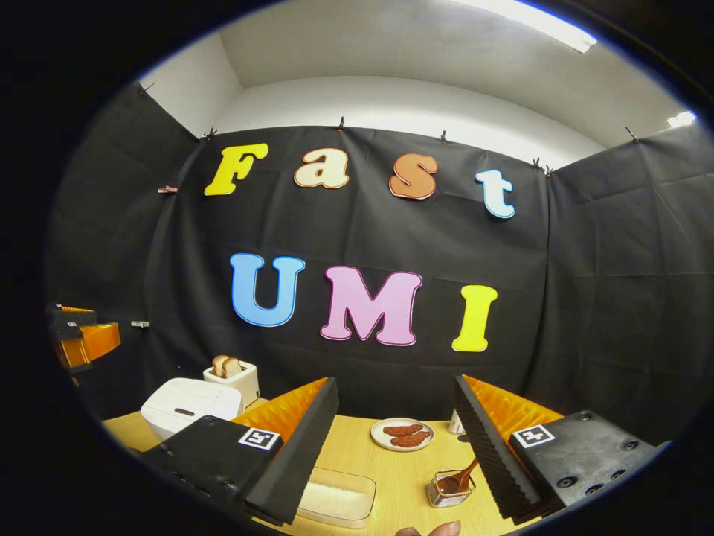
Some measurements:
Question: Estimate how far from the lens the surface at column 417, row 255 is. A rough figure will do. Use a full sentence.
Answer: The camera is separated from the surface at column 417, row 255 by 87 cm.

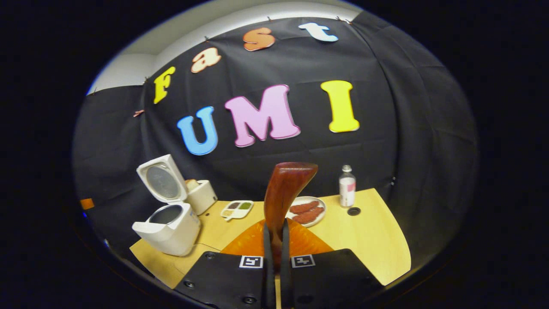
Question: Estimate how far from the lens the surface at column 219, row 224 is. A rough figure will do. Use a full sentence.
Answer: The camera is separated from the surface at column 219, row 224 by 54 cm.

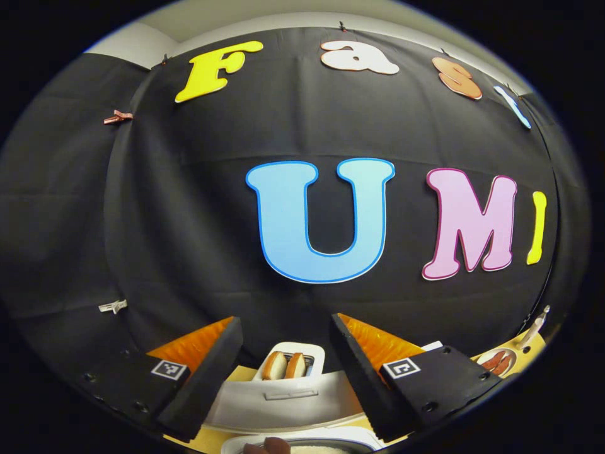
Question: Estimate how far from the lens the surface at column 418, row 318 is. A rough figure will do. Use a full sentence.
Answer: The camera is separated from the surface at column 418, row 318 by 41 cm.

